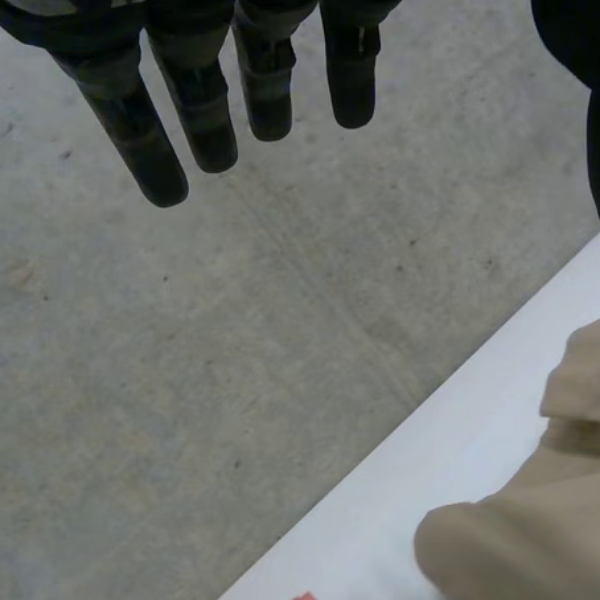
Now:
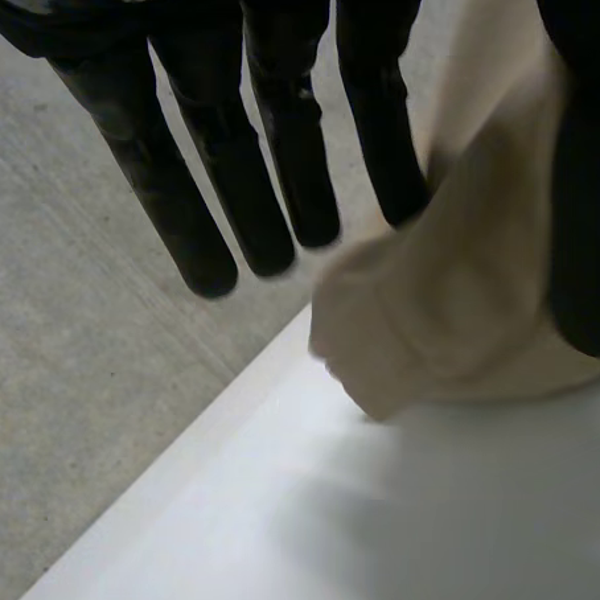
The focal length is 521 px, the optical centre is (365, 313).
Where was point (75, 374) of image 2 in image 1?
[304, 396]
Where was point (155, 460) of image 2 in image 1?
[354, 467]
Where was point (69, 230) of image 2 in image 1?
[304, 284]
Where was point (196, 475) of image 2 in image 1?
[408, 496]
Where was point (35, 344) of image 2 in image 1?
[278, 371]
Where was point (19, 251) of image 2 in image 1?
[271, 301]
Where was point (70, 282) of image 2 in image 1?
[303, 324]
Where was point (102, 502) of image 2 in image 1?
[316, 495]
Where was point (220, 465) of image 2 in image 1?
[431, 495]
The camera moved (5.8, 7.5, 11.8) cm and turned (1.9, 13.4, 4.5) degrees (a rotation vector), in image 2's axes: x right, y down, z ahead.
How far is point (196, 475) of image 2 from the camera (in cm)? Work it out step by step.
Same point in image 1: (408, 496)
Lens distortion: small
Corrected for the turn = (408, 496) rotated by (-1.9, -13.4, -4.5) degrees = (301, 517)
Parallax in x = 301 - 196 = 105 px
Pixels from centre = 301 - 365 = -64 px
Depth = (focal length * move right - pixels from centre * move ahead) / parallax = (521 * 5.8 - (-64) * 11.8) / 105 = (3021.8 - (-755.2)) / 105 = 3777 / 105 = 36.0 cm
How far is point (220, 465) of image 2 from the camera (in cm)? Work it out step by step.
Same point in image 1: (431, 495)
Lens distortion: small
Corrected for the turn = (431, 495) rotated by (-1.9, -13.4, -4.5) degrees = (324, 513)
Parallax in x = 324 - 220 = 104 px
Pixels from centre = 324 - 365 = -41 px
Depth = (focal length * move right - pixels from centre * move ahead) / parallax = (521 * 5.8 - (-41) * 11.8) / 104 = (3021.8 - (-483.8)) / 104 = 3505.6 / 104 = 33.7 cm
